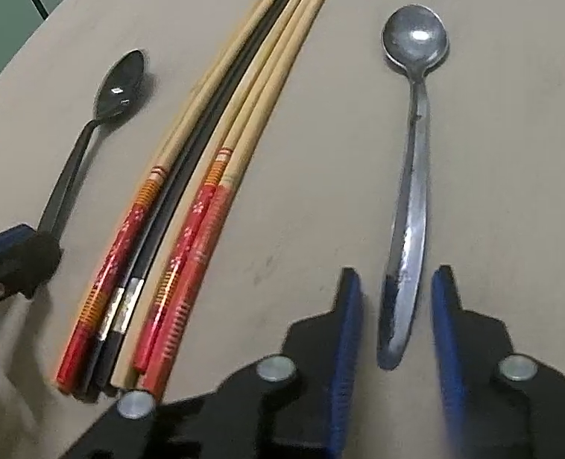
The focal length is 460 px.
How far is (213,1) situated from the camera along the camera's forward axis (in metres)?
0.271

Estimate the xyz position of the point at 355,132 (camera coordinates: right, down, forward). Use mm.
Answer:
(27, -37, 169)

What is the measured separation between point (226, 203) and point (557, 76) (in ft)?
0.458

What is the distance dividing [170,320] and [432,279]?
8.5 cm

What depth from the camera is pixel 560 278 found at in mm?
114

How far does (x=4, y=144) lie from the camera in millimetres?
271

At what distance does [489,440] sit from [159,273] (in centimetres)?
12.3

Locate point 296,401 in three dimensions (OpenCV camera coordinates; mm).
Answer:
(1, 31, 79)

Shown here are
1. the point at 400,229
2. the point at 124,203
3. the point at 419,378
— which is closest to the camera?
the point at 419,378

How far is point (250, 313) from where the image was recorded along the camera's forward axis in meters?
0.144

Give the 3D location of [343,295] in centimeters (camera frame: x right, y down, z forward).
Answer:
(1.5, 1.6, 11.1)

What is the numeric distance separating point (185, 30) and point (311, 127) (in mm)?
136

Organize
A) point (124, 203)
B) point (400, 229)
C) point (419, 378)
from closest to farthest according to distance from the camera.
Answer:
point (419, 378), point (400, 229), point (124, 203)

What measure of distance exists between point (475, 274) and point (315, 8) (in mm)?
169

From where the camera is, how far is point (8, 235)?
17.1 centimetres

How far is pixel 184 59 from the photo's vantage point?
241mm

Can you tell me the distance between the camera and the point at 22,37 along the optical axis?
1254 mm

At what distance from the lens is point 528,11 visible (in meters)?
0.176

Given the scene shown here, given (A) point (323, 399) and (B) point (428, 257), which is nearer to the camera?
(A) point (323, 399)

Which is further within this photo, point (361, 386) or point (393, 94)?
point (393, 94)

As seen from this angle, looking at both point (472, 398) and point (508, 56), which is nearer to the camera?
point (472, 398)

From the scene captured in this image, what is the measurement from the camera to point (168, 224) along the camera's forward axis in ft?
0.561

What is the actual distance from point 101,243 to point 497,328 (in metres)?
0.156
